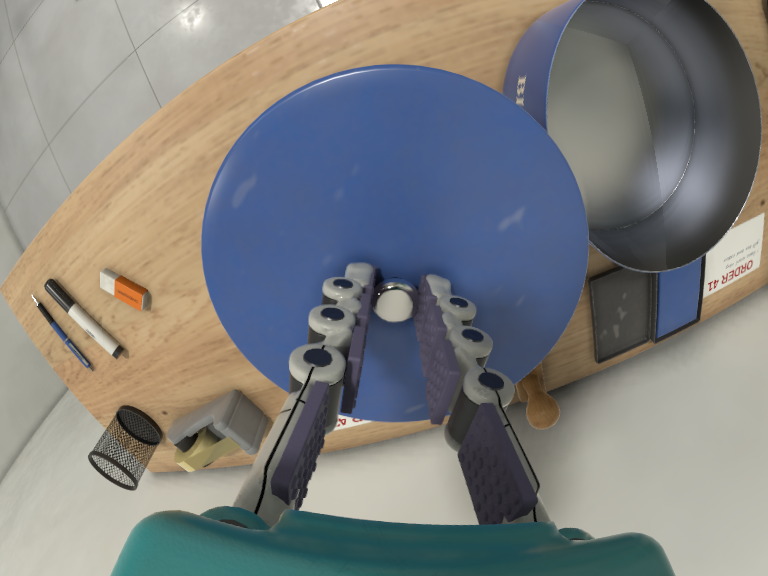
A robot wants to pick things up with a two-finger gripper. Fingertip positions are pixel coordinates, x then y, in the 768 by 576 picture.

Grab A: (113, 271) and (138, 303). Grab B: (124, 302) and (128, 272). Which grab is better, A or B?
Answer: B

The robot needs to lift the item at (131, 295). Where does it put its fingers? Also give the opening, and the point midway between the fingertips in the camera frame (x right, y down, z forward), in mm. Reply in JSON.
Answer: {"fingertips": [[99, 257], [150, 319]], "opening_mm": 88, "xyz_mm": [-275, 1, 312]}

